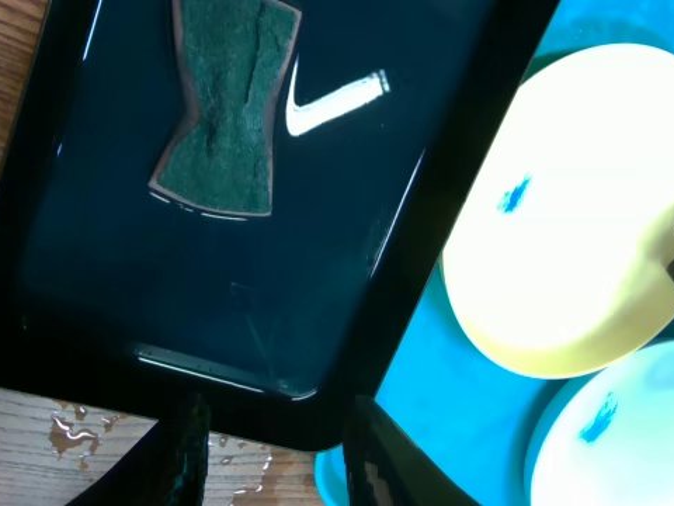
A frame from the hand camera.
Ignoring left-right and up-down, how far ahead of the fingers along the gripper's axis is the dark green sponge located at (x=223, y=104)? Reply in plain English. Projected onto the approach axis, the distance from the fingertips to the dark green sponge located at (x=223, y=104) comes to 12.7 centimeters.
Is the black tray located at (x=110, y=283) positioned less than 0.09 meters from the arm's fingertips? no
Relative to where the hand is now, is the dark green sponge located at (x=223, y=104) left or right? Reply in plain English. For alignment with the dark green sponge located at (x=223, y=104), the direction of travel is left.
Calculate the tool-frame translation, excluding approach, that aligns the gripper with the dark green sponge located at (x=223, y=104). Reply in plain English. In the gripper's frame, pointing the fingers straight at the dark green sponge located at (x=223, y=104) calls for a shift of 2.2 centimeters to the left and 4.5 centimeters up.
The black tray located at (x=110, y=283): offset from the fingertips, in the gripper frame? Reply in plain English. In gripper coordinates, the offset from the fingertips to the black tray located at (x=110, y=283) is 8.2 centimeters to the left, 3.9 centimeters down and 12.3 centimeters forward.
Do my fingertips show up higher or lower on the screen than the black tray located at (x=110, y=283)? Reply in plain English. In the picture, the fingertips appear lower than the black tray located at (x=110, y=283).
